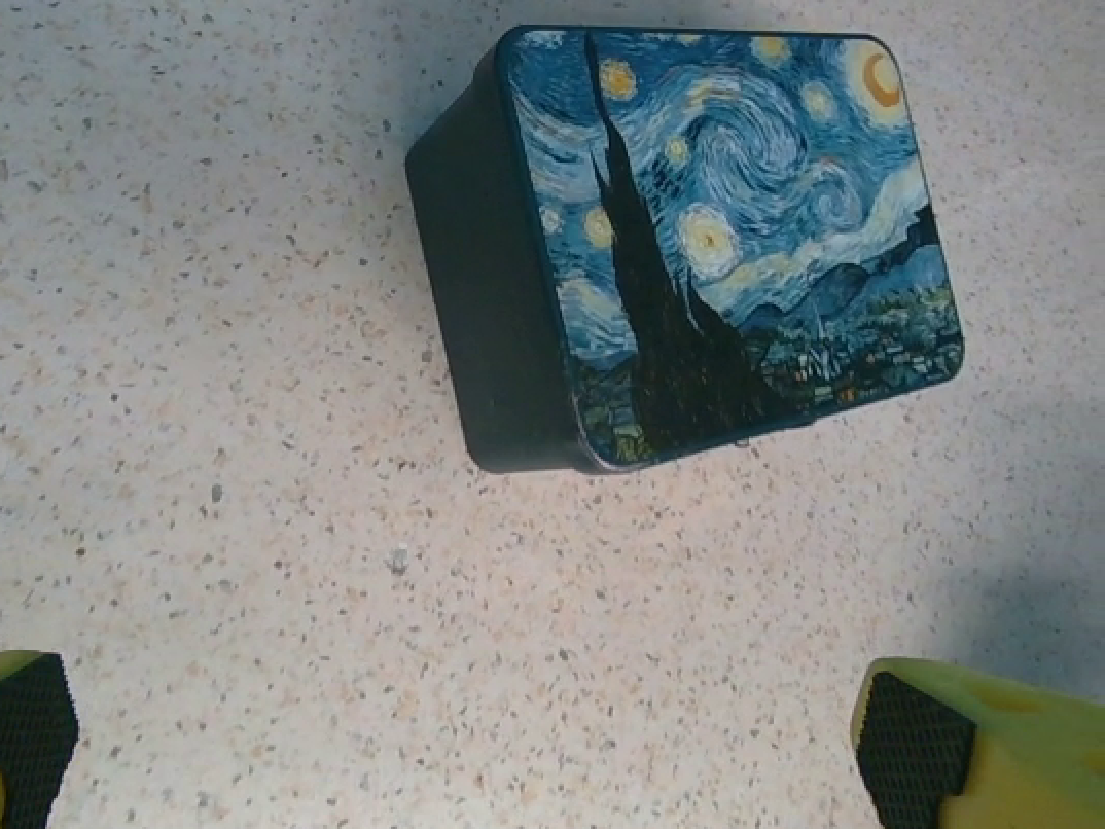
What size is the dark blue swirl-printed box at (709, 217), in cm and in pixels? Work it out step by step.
True span ≈ 18.3 cm
Edges: (430, 280), (920, 171)
Span in the image = √((920 - 430)² + (280 - 171)²) = 502 px
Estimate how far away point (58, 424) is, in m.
0.23
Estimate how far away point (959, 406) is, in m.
0.40
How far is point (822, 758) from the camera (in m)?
0.33
